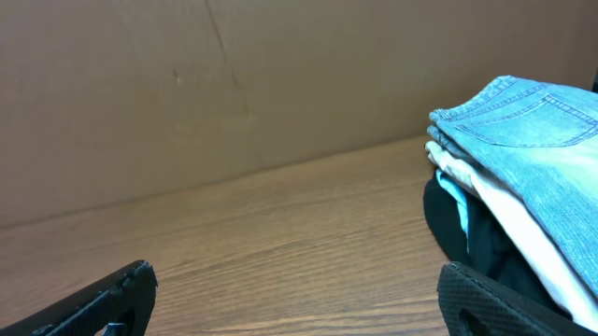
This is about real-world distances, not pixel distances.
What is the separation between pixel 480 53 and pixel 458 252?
41.0 cm

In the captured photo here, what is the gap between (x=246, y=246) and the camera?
17.17 inches

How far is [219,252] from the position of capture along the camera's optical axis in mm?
439

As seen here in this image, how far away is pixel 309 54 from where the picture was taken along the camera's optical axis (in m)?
0.542

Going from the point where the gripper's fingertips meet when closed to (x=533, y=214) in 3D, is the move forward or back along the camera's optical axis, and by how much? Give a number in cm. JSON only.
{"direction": "forward", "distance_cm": 15.2}

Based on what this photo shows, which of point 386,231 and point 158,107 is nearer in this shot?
point 386,231

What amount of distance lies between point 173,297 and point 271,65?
404 millimetres

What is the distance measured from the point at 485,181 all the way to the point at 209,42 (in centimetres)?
47.2

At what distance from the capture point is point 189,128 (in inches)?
24.15

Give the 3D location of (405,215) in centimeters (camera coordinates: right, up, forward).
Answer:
(14.6, -6.5, 40.6)

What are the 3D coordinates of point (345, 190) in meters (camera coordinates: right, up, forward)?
(0.081, -0.040, 0.500)

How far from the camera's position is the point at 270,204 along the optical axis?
523mm

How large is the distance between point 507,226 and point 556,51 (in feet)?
1.583

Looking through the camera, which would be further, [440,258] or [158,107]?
[158,107]

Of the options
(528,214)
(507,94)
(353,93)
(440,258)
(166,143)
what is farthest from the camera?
(166,143)

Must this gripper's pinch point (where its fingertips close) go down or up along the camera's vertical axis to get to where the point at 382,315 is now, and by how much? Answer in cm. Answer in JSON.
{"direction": "down", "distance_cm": 10.5}

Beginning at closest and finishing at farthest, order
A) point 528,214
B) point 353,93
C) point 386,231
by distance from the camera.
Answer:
point 528,214, point 386,231, point 353,93

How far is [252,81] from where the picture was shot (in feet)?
1.857

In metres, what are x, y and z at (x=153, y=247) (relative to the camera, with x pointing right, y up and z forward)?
(-0.234, -0.133, 0.496)

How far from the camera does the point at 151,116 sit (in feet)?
1.969

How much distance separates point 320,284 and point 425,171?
0.266 m

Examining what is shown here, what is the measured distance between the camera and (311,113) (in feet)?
1.964

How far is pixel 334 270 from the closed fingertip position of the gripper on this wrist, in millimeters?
274

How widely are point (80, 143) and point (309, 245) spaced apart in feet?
1.794

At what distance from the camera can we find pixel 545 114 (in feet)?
1.314

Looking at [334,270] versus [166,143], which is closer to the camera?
[334,270]

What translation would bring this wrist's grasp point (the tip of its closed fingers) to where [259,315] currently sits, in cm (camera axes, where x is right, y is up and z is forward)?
(-3.9, -12.3, 22.7)
